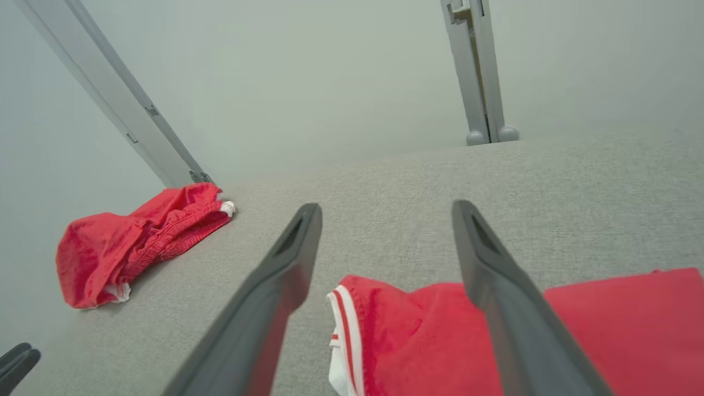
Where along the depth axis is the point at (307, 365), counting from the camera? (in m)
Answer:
Depth: 0.262 metres.
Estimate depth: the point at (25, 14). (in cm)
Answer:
Maybe 87.4 centimetres.
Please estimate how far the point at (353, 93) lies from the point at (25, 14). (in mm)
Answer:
Roughly 931 millimetres.
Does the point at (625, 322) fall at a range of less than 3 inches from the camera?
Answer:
No
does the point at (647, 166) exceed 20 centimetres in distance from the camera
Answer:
Yes
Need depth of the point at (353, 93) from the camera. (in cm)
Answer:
About 76.8 centimetres.
